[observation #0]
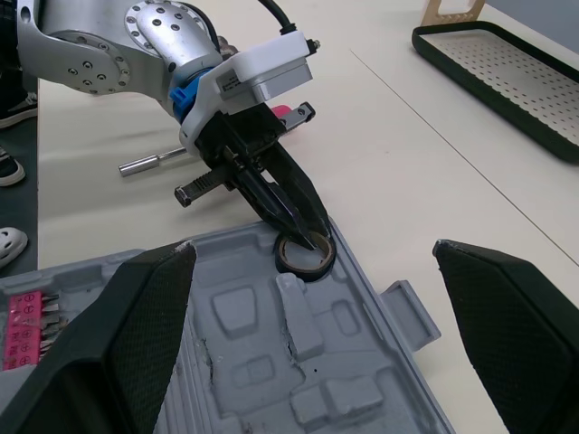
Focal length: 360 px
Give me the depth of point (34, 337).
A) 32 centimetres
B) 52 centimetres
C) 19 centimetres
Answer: C
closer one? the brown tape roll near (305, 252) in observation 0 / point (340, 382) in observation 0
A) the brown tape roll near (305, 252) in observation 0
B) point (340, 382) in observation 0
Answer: B
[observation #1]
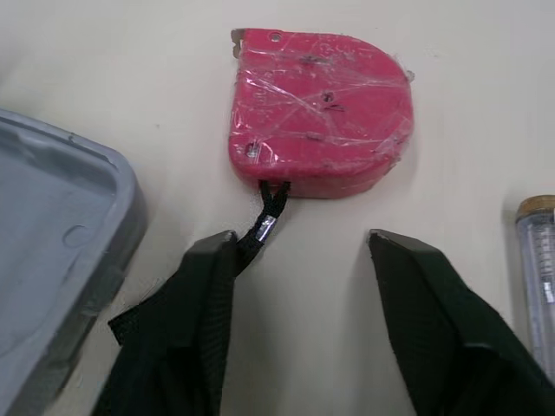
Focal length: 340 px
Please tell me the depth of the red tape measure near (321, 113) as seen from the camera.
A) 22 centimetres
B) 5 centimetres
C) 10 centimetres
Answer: C
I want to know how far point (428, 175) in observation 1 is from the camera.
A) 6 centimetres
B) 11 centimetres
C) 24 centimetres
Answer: B
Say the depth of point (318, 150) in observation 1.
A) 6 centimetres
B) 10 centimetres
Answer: B
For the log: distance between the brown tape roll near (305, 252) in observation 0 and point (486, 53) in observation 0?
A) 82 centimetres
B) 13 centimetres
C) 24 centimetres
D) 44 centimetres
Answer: D
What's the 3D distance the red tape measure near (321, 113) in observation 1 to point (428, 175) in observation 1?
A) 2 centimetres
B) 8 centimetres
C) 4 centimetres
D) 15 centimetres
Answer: C
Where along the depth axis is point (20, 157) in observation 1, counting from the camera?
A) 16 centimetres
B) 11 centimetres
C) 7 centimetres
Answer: B
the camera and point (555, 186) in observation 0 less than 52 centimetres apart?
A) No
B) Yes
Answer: B
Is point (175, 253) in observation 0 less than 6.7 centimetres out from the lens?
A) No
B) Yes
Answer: A
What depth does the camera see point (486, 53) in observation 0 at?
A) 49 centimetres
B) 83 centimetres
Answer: A
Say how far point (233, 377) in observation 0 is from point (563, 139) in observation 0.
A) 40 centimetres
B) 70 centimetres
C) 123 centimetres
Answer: A
